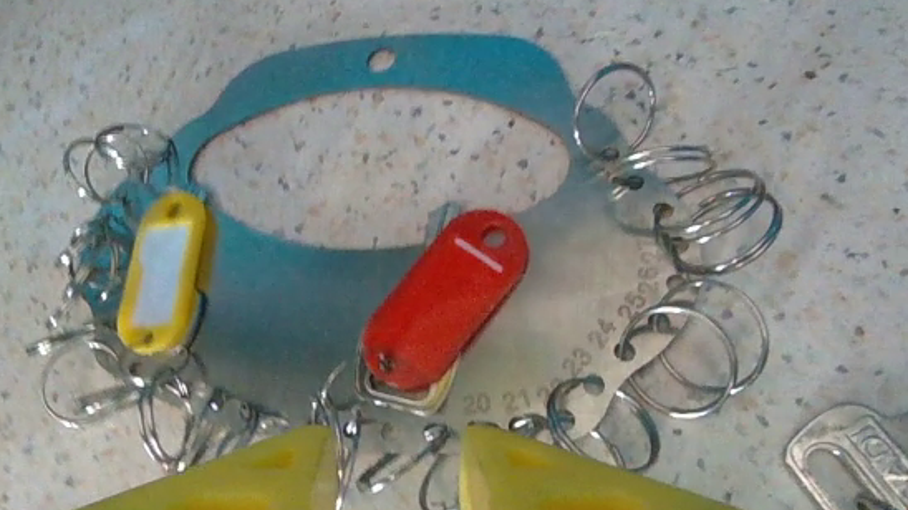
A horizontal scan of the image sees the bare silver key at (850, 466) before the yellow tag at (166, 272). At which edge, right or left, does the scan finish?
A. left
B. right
A
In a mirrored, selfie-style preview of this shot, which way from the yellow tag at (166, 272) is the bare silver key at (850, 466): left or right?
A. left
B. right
A
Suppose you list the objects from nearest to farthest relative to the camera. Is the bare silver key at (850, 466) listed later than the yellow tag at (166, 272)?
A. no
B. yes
A
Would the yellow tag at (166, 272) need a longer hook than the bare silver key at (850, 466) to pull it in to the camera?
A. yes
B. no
A
